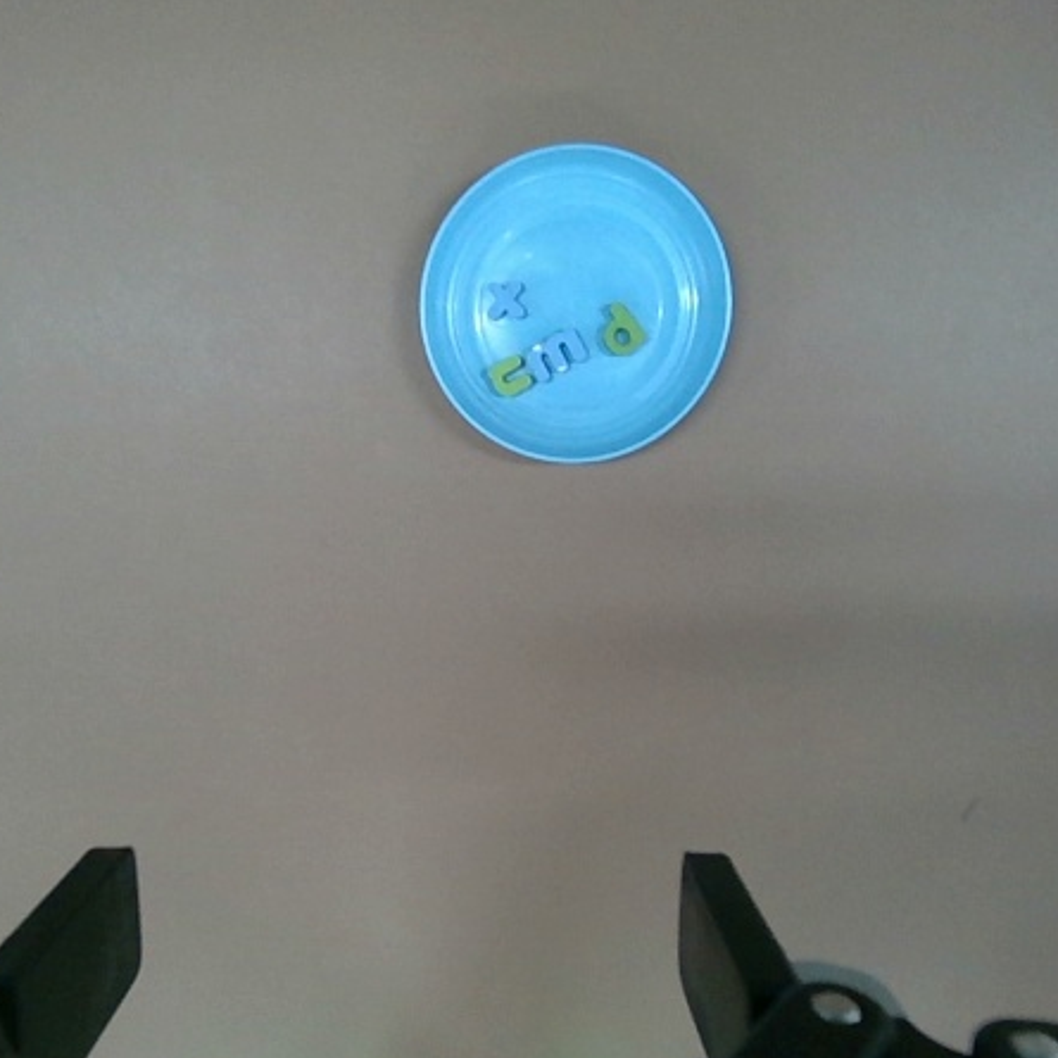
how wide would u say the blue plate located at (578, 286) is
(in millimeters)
199 mm
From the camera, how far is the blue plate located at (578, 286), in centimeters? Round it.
61 cm
